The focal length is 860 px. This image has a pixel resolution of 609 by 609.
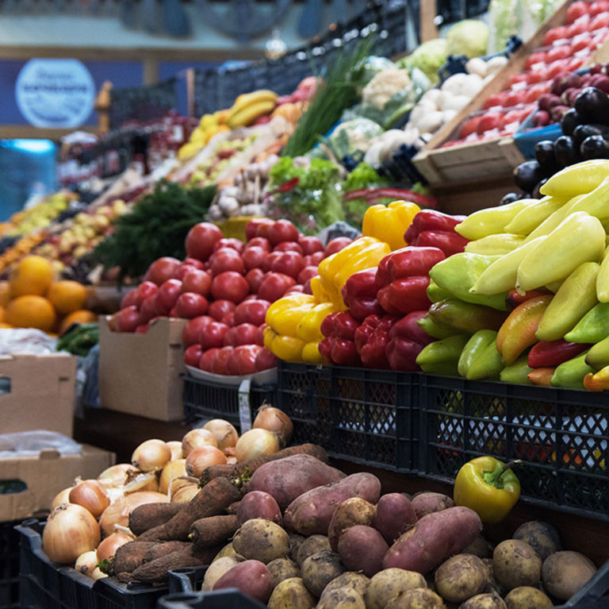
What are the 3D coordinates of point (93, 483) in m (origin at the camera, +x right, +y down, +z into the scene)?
(-0.60, 0.51, 2.45)

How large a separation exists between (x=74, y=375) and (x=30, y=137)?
10534mm

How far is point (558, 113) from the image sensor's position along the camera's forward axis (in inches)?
128

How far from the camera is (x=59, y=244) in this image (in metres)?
7.87

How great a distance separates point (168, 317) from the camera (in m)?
3.42

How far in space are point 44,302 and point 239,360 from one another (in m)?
2.77

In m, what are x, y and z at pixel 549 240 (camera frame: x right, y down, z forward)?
(0.45, -0.12, 1.57)

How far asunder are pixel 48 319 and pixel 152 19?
28.7ft

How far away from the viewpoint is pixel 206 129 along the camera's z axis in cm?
825

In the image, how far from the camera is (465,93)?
4582mm

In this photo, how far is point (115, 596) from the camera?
1818 mm

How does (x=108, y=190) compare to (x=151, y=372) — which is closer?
(x=151, y=372)

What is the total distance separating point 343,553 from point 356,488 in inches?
9.7

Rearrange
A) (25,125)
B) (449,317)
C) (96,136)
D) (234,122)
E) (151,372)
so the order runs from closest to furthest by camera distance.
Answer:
(449,317) < (151,372) < (234,122) < (96,136) < (25,125)

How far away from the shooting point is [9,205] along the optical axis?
46.2 ft

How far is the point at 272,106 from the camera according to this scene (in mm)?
7680

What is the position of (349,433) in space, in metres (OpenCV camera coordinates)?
(0.11, 0.32, 2.18)

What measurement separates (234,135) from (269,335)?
200 inches

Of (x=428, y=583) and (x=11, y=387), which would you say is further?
(x=11, y=387)

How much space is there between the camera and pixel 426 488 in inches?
75.8

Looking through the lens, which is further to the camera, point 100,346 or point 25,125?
point 25,125

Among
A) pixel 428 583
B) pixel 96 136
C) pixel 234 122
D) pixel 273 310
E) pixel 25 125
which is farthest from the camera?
pixel 25 125

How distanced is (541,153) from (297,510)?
147 centimetres
